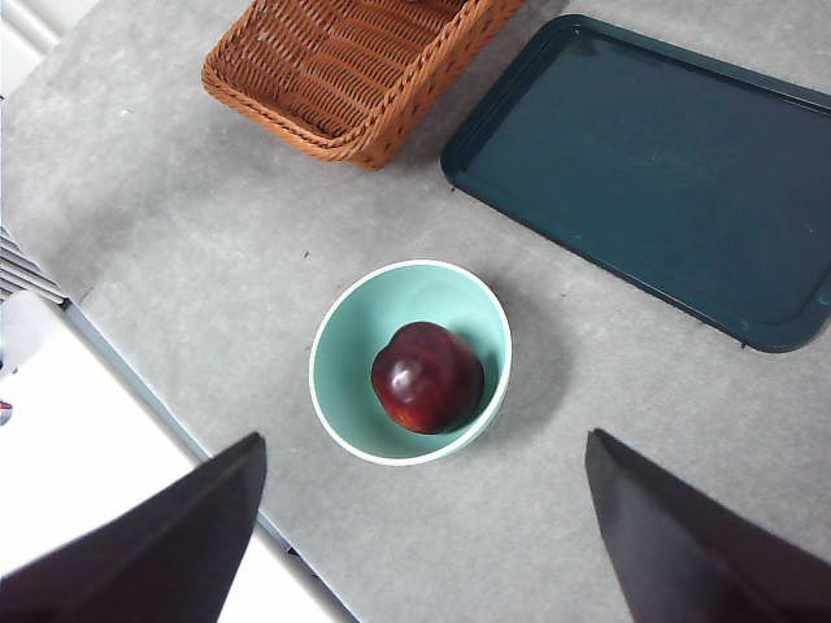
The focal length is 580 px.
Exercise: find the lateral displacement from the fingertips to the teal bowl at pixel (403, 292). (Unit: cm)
1.5 cm left

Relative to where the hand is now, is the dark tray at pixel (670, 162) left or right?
right

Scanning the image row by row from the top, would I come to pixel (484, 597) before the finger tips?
no

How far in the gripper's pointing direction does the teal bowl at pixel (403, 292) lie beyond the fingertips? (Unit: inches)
9.7 in

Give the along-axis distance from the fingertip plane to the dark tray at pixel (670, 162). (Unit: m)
0.284 m

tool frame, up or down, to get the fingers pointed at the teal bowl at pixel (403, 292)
down

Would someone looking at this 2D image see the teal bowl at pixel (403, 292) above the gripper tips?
yes

